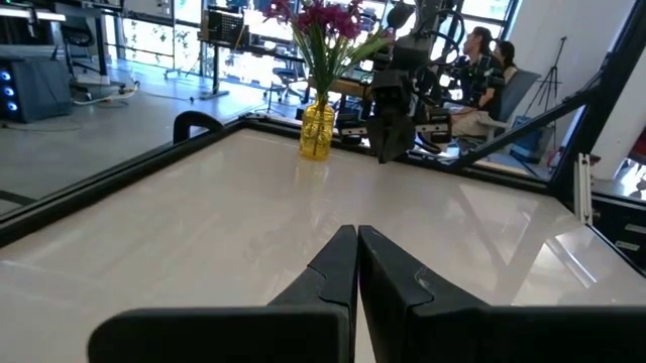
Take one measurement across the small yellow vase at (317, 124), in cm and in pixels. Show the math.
Actual size ≈ 12.1 cm
Edges: (313, 159), (321, 98)
Size in the image = √((321 - 313)² + (159 - 98)²) = 62 px
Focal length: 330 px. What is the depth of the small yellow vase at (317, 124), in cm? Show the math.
Distance from the camera = focal length · actual size / size in the image = 330 · 12.1 / 62 = 64.4 cm
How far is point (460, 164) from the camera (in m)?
0.733
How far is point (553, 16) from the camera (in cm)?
381.1
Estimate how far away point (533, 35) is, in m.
3.922
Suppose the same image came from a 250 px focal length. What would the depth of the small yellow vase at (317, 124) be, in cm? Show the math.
Distance from the camera = focal length · actual size / size in the image = 250 · 12.1 / 62 = 48.8 cm
